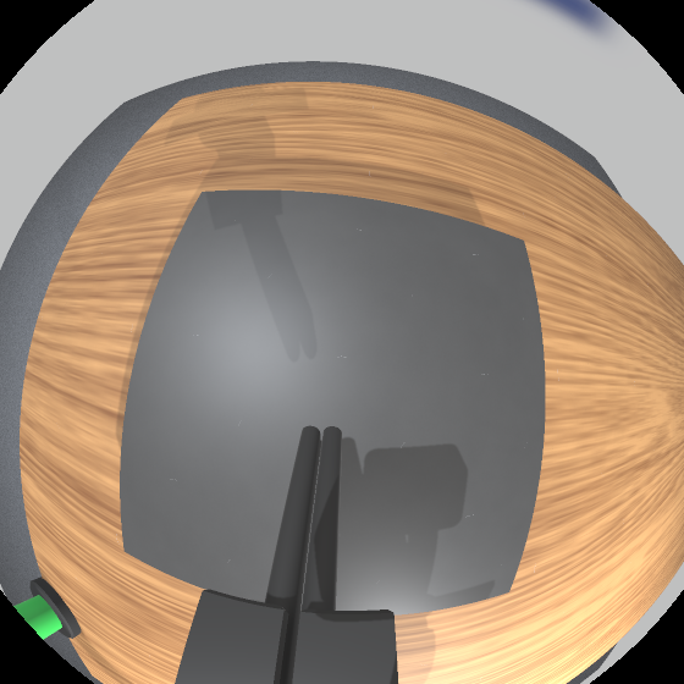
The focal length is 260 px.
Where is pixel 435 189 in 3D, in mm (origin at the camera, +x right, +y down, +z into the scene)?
(88, -143, 207)

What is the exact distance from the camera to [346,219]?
0.143 metres

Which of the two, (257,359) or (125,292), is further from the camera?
(125,292)

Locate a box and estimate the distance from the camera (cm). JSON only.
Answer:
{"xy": [356, 358], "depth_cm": 12.1}

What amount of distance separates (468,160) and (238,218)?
266 millimetres

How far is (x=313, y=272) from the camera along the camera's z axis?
0.132m

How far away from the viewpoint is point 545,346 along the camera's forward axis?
0.171 metres

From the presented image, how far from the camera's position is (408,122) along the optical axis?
246mm

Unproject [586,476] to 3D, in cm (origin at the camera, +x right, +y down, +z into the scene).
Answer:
(22.3, 12.3, 14.1)

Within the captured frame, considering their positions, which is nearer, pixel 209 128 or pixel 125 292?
pixel 125 292

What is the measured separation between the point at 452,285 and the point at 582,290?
20.3 cm

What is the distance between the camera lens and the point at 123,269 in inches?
6.66

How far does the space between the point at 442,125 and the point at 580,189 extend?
27.1 cm

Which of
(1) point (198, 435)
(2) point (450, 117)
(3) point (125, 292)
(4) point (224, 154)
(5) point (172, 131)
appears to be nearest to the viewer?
(1) point (198, 435)

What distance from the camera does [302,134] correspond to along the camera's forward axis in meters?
0.223

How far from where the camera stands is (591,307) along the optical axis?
188 mm

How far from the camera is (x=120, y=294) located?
16.3 centimetres

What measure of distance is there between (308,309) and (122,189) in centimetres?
30.6
